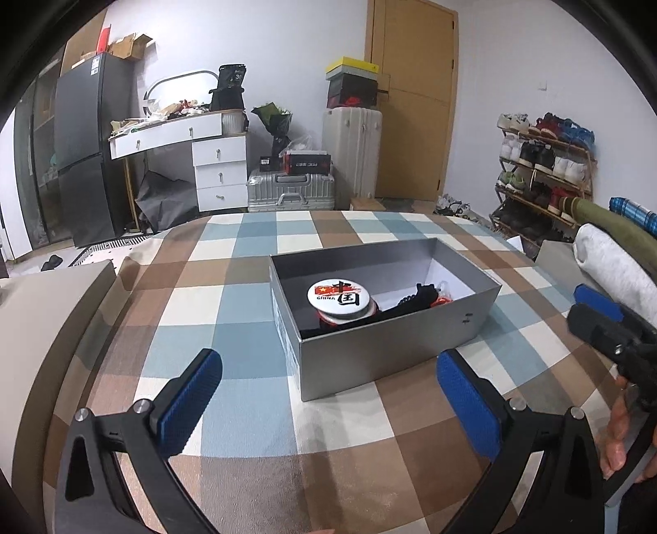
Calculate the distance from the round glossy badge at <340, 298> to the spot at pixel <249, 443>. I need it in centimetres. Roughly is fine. The Euclidean distance from the round glossy badge at <340, 298> to the spot at pixel <249, 443> measures 11 centimetres.
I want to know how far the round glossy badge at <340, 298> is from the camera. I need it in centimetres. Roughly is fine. The depth of the round glossy badge at <340, 298> is 17 centimetres.
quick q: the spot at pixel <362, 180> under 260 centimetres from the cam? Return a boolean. True
